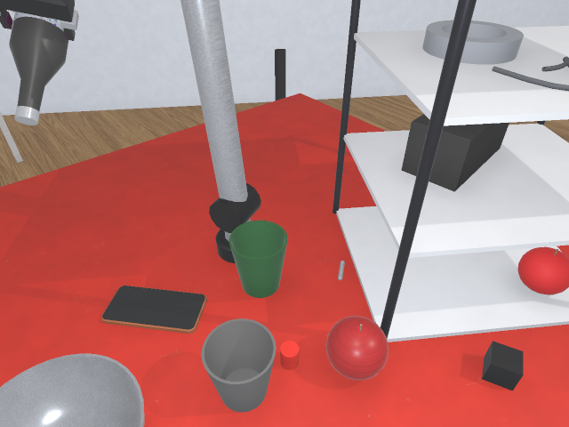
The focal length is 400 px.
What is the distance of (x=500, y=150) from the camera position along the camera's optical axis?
63.1 cm

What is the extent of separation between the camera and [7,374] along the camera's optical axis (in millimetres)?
513

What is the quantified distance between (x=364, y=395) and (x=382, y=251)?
261 millimetres

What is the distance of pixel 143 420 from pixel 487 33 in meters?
0.611

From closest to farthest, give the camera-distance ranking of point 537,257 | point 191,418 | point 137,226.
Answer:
point 191,418 → point 537,257 → point 137,226

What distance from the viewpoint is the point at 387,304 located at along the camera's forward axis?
495mm

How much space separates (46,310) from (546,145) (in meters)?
0.824

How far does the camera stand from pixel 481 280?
2.067 ft

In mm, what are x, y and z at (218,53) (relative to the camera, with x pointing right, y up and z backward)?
(-81, 195, -486)

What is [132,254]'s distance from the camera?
0.688 metres

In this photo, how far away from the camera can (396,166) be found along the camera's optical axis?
23.35 inches

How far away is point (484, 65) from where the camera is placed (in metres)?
0.460

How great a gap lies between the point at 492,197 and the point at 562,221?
8.3 centimetres

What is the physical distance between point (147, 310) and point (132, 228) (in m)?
0.214

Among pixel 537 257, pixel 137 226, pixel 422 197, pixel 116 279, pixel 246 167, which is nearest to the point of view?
pixel 422 197

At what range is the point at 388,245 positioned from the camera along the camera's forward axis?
27.41 inches

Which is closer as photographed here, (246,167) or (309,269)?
(309,269)

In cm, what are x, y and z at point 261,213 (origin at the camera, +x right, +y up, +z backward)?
(-4.5, 0.1, -78.1)

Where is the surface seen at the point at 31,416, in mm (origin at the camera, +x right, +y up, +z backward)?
(-285, -228, -446)

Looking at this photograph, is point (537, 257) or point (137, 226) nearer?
point (537, 257)

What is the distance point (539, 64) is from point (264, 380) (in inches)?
18.87

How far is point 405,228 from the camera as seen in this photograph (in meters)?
0.419
